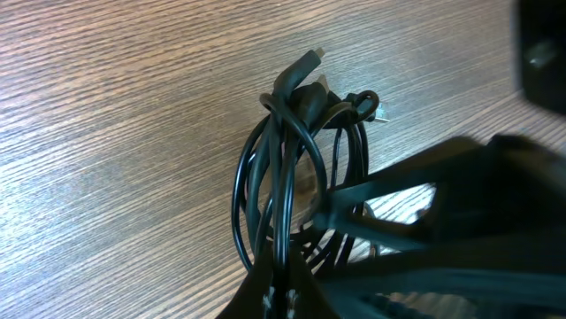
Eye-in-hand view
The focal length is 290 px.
By my estimate, the spot at column 427, row 278 is 8.2 centimeters from the camera.
The spot at column 393, row 155 sits 23.5 centimeters from the camera.
The distance from the camera to the spot at column 214, row 161 is 18.6 centimeters.
The scene depth at the spot at column 412, row 164 is 12.4 centimeters.
Going straight from the spot at column 160, row 293 to the spot at column 123, row 13 covers 16.9 centimeters.
The distance from the spot at column 427, row 278 to the spot at column 412, row 164 is 5.5 centimeters.
The camera is separated from the spot at column 290, row 132 by 11.4 centimeters.
